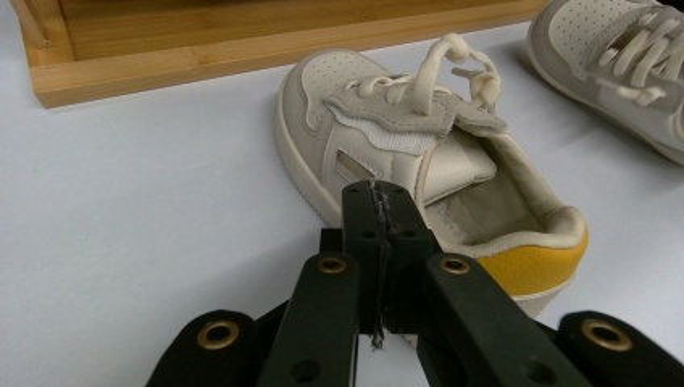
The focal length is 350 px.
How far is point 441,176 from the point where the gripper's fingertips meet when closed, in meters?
0.040

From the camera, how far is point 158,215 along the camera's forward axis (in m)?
0.151

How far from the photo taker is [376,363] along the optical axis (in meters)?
0.134

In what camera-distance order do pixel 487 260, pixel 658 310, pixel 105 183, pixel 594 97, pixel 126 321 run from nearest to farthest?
1. pixel 487 260
2. pixel 126 321
3. pixel 105 183
4. pixel 658 310
5. pixel 594 97

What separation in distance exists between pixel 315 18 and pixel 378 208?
21.4cm

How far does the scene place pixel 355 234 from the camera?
80 mm

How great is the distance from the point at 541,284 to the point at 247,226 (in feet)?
0.378

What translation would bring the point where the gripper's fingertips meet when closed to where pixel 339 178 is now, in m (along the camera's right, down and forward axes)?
(-0.011, -0.014, 0.025)

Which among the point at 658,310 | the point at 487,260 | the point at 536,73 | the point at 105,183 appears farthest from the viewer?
the point at 536,73

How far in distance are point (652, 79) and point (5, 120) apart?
0.342 meters

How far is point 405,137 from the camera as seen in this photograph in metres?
0.122

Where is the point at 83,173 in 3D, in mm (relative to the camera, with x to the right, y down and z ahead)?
(-116, -9, 155)

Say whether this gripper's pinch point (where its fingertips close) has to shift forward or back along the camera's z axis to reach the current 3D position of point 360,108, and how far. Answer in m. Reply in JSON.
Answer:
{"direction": "forward", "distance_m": 0.022}

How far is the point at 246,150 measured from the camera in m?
0.181

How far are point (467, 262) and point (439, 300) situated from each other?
0.043ft

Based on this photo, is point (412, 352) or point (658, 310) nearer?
point (412, 352)

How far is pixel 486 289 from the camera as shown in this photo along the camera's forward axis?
6.5 centimetres

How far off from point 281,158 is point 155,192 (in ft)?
0.198

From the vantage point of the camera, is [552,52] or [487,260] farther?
[552,52]

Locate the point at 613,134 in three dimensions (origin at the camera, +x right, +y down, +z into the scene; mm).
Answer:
(202, -44, 258)

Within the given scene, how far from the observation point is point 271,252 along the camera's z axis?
0.152 metres

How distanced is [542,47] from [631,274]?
0.512ft

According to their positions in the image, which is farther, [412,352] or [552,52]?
[552,52]

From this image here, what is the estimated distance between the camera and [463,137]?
0.476ft

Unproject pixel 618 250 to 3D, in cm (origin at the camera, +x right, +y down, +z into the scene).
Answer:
(15.4, 3.2, 19.3)

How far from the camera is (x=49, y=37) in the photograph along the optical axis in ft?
0.611

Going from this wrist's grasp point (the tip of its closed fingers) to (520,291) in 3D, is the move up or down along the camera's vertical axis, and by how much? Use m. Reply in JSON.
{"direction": "down", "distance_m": 0.022}
